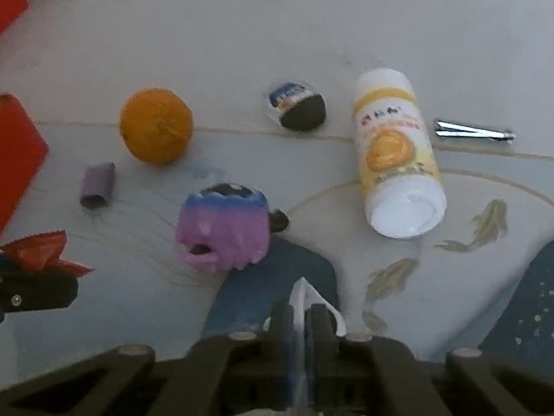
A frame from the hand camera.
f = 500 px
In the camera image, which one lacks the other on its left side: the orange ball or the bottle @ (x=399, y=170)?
the orange ball
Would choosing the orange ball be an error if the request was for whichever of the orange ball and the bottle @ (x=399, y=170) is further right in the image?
yes
